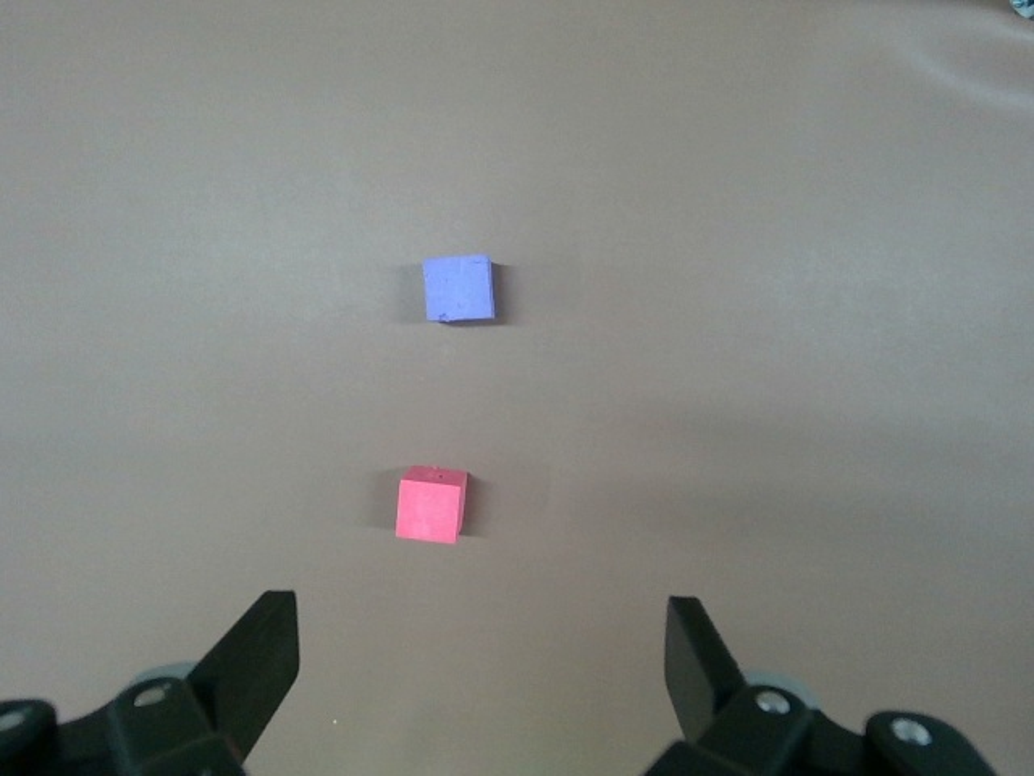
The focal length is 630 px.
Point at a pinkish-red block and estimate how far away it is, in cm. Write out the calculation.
Pixel: (432, 493)
Edge pixels: (426, 541), (435, 467)
Size in pixels = √((435 - 426)² + (541 - 467)²) = 75 px
Real size ≈ 7.6 cm
Depth = focal length × real size / size in pixels = 630 × 7.6 / 75 = 63.8 cm
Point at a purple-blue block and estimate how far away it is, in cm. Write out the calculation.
Pixel: (458, 282)
Edge pixels: (425, 291), (491, 286)
Size in pixels = √((491 - 425)² + (291 - 286)²) = 66 px
Real size ≈ 6.3 cm
Depth = focal length × real size / size in pixels = 630 × 6.3 / 66 = 60.1 cm
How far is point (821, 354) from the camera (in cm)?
64.7
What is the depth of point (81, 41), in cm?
62.9
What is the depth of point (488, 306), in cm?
59.5
